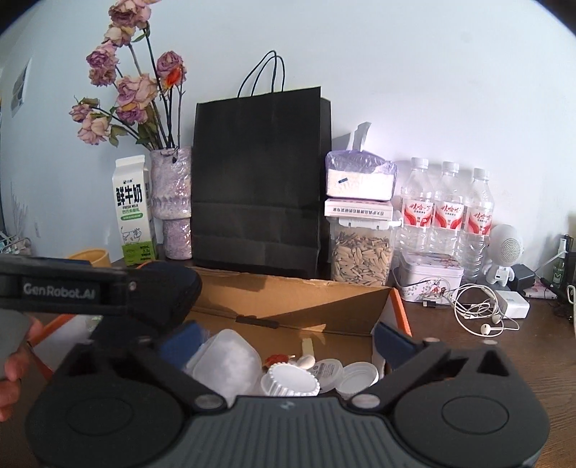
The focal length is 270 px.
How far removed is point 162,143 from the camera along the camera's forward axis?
47.4 centimetres

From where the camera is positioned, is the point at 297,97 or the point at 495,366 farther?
the point at 297,97

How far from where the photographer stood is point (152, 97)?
1.266 ft

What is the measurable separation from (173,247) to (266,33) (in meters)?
0.514

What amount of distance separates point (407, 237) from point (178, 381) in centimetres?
45.8

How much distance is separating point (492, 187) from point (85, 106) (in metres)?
0.918

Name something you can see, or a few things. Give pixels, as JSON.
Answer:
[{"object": "clear tub", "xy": [227, 360]}, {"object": "small red flower", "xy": [277, 358]}]

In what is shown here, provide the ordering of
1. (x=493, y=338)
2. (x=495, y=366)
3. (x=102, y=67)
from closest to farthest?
(x=495, y=366)
(x=493, y=338)
(x=102, y=67)

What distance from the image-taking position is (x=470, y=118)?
14.66 inches

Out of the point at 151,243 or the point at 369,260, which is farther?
the point at 151,243

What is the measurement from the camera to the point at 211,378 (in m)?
0.158

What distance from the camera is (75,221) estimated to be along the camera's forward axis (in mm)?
831

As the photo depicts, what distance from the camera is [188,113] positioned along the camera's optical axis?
0.528 meters

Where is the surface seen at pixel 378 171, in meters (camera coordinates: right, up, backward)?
(0.127, 0.126, -0.354)

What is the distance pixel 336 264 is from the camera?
43.4 centimetres

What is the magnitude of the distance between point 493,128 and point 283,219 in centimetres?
45.8

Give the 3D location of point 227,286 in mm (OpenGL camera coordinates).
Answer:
(-78, -34, -333)

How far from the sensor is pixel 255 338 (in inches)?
12.29
